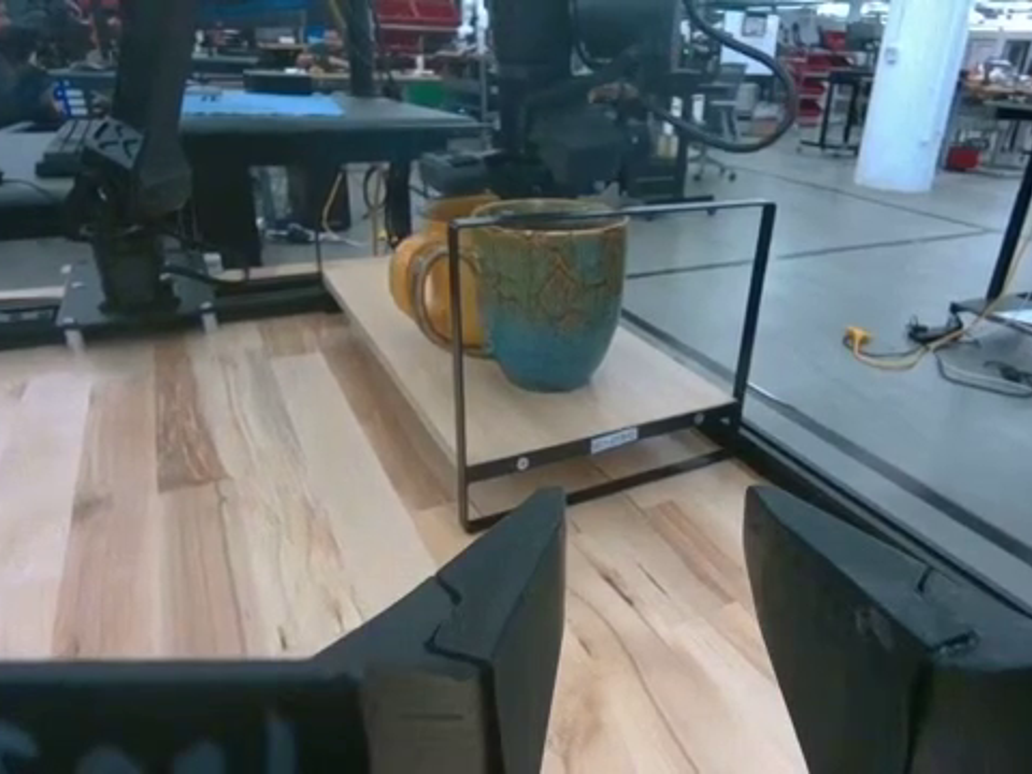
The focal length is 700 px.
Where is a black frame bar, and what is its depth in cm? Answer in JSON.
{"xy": [719, 418], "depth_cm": 49.0}
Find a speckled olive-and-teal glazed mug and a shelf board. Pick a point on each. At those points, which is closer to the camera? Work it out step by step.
Speckled olive-and-teal glazed mug: pixel (551, 265), depth ≈ 41.9 cm
Shelf board: pixel (641, 390), depth ≈ 49.5 cm
Comparison: 41.9 < 49.5
Closer to the camera: speckled olive-and-teal glazed mug
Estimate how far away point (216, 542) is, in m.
0.392
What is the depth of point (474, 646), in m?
0.060
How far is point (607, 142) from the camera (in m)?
0.488
